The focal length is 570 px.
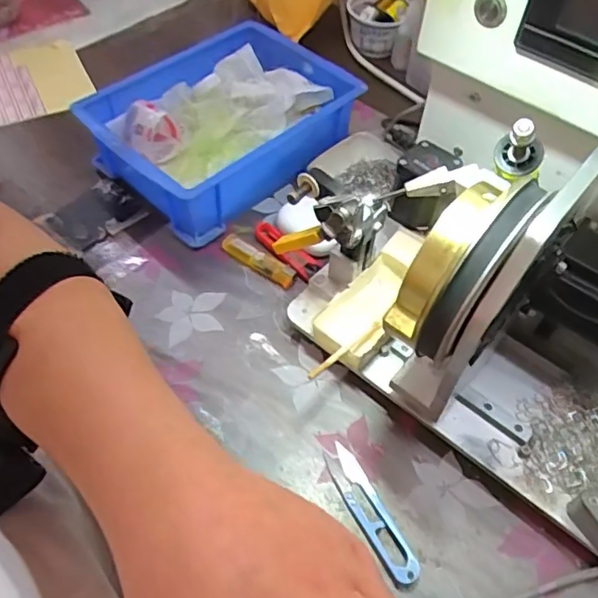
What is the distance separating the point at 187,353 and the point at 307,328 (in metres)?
0.104

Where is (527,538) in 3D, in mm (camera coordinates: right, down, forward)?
(161, 168, 400)

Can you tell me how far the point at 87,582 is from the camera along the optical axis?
0.277m

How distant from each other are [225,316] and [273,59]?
35.7 centimetres

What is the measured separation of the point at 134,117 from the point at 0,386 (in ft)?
1.394

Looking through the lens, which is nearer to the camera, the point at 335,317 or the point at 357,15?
the point at 335,317

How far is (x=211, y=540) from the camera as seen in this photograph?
0.683 ft

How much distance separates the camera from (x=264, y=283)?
20.74 inches

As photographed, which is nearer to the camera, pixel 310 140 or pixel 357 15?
pixel 310 140

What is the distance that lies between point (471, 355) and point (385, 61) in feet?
1.819

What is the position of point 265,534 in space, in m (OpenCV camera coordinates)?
(-0.013, 0.090, 0.219)

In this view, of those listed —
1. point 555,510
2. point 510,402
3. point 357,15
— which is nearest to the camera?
point 555,510

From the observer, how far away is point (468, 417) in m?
0.427

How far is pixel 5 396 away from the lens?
0.848 feet

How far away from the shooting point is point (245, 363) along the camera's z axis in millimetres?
478

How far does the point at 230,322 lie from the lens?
504mm

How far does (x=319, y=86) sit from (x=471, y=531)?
0.468 metres

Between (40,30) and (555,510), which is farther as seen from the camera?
(40,30)

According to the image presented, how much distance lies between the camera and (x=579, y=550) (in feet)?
1.282

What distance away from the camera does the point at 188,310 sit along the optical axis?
51.3cm

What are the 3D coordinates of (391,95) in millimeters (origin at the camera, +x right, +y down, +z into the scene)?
(128, -280, 784)

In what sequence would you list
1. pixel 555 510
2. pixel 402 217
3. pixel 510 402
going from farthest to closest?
pixel 402 217, pixel 510 402, pixel 555 510

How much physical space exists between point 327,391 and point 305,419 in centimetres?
3.1
